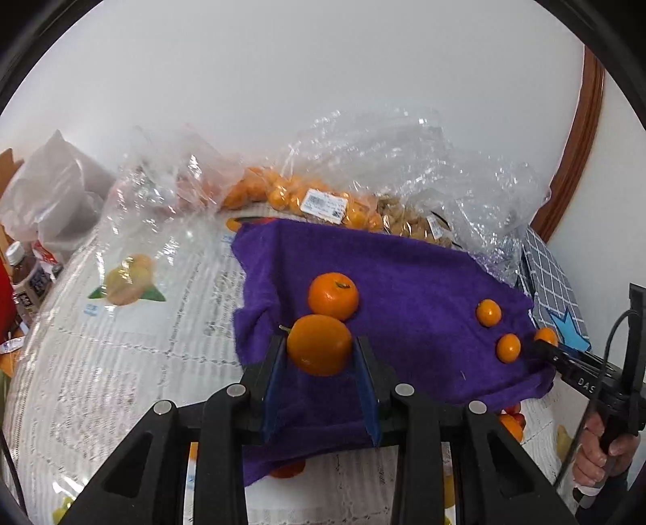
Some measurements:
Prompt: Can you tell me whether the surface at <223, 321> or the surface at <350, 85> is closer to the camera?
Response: surface at <223, 321>

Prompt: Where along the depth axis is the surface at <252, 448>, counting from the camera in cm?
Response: 10.1

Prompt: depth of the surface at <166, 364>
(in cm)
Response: 15.1

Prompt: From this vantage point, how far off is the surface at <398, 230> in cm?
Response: 34.5

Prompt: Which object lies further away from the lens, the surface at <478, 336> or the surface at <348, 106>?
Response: surface at <348, 106>

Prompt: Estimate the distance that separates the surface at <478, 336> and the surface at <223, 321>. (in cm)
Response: 26.9

